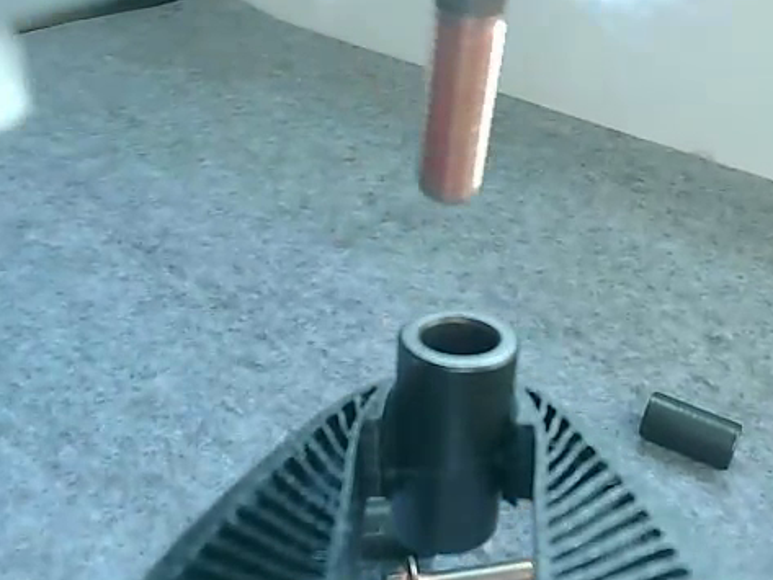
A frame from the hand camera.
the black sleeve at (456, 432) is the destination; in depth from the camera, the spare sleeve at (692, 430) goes closer
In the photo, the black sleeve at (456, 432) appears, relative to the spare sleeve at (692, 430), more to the left.
